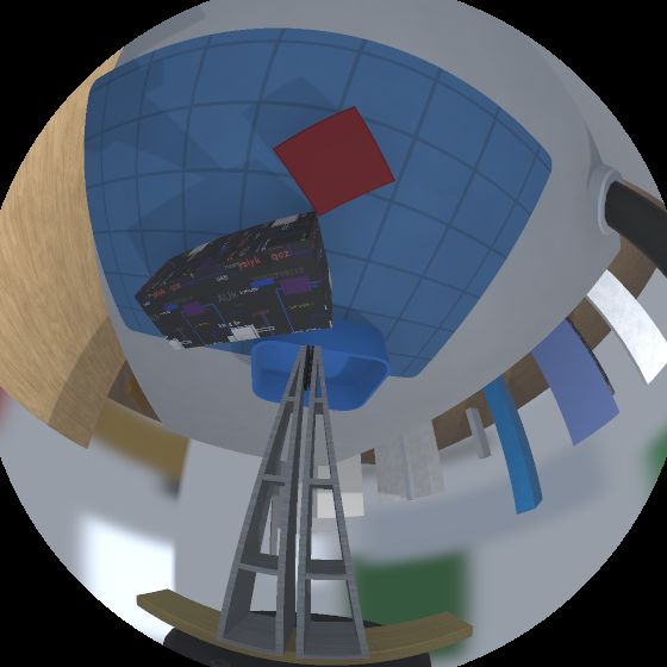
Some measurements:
camera range to the box at pixel (243,286): 4.8 inches
the spot at pixel (515,350) to the cube at pixel (335,161) depth separation: 7.4 inches
the tray at pixel (340,371) z distance from camera: 11.2 inches
